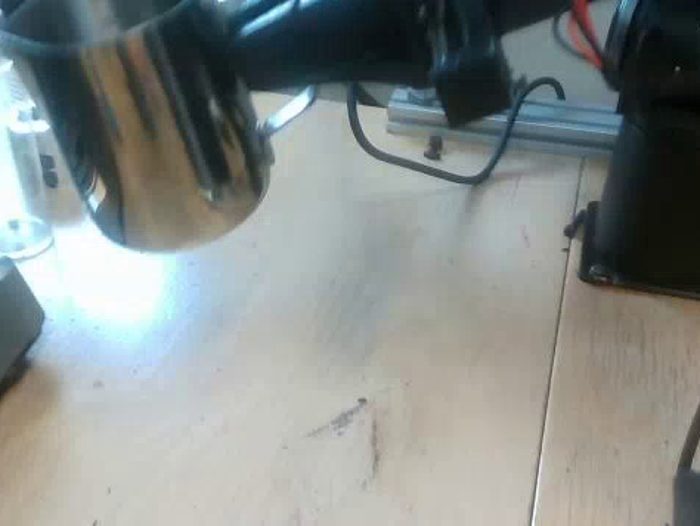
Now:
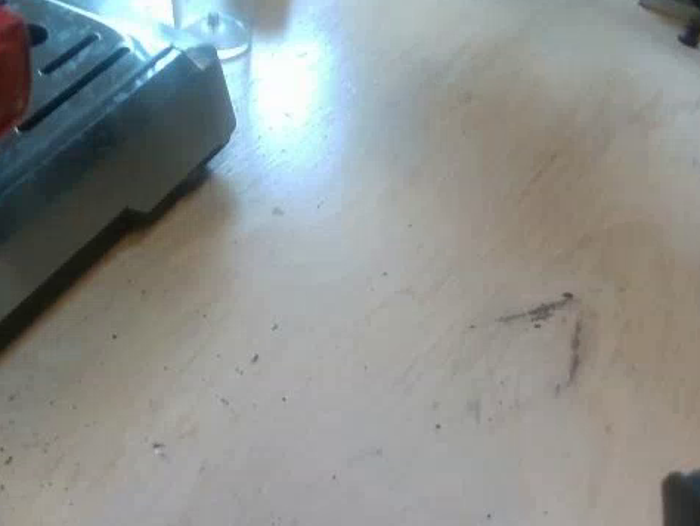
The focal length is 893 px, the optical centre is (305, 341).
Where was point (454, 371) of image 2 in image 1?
[273, 491]
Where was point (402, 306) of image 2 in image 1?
[220, 443]
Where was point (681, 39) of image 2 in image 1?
[426, 155]
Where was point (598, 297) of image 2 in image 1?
[388, 395]
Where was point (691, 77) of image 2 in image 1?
[439, 186]
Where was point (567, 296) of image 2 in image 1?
[362, 401]
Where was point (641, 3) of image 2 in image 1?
[389, 131]
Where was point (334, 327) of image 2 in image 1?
[162, 477]
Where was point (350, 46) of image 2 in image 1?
hidden
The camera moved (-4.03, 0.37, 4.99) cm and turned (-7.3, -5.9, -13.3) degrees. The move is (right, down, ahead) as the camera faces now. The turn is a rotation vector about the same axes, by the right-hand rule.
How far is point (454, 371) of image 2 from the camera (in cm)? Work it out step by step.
Match in image 1: (273, 491)
Lens distortion: small
With the camera's turn undone = (273, 491) rotated by (7.3, 5.9, 13.3) degrees = (344, 376)
Shift in x = 344 - 454 = -110 px
Pixels from centre = 344 - 305 = 39 px
Depth = (focal length × move right - pixels from centre × move ahead) / shift = (893 × (-4.03) - 39 × 4.99) / (-110) = (-3598.79 - 194.61) / (-110) = -3793.4 / (-110) = 34.5 cm
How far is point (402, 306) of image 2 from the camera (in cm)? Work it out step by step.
Match in image 1: (220, 443)
Lens distortion: small
With the camera's turn undone = (220, 443) rotated by (7.3, 5.9, 13.3) degrees = (304, 318)
Shift in x = 304 - 402 = -98 px
Pixels from centre = 304 - 305 = -1 px
Depth = (focal length × move right - pixels from centre × move ahead) / shift = (893 × (-4.03) - (-1) × 4.99) / (-98) = (-3598.79 - (-4.99)) / (-98) = -3593.8 / (-98) = 36.7 cm
